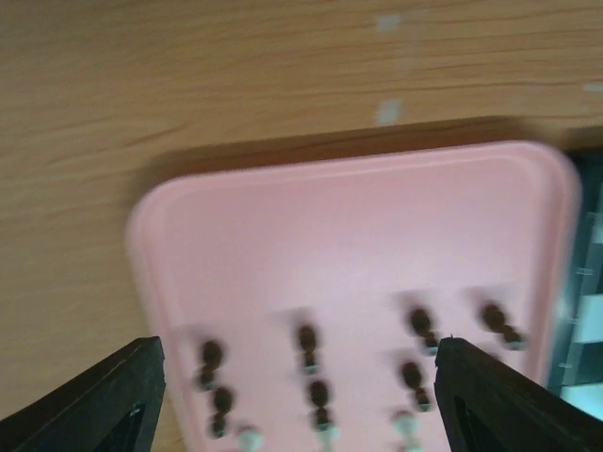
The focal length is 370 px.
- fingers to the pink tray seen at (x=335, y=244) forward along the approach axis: 10 cm
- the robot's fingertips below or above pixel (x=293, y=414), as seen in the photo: Above
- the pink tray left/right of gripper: Right
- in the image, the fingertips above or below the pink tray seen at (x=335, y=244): Below
